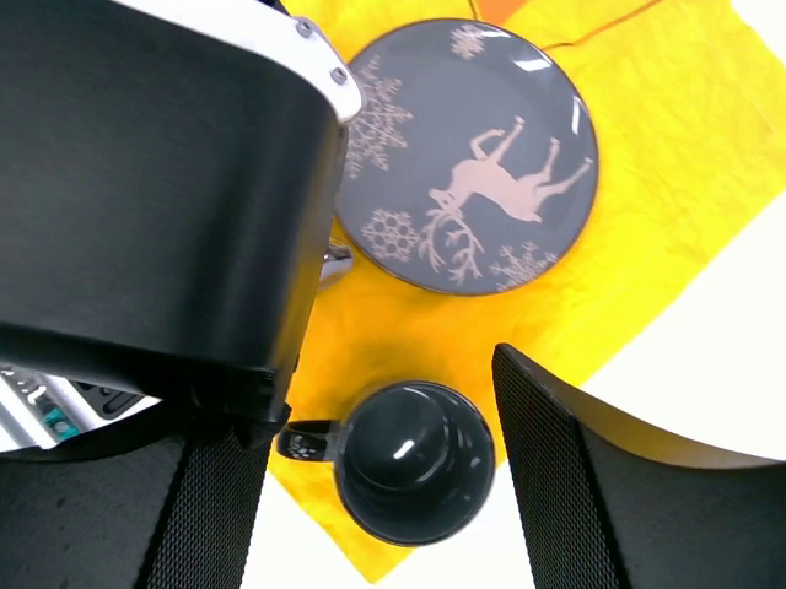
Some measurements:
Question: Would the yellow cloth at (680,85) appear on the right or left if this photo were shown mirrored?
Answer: Left

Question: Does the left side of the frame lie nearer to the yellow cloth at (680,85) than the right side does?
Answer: No

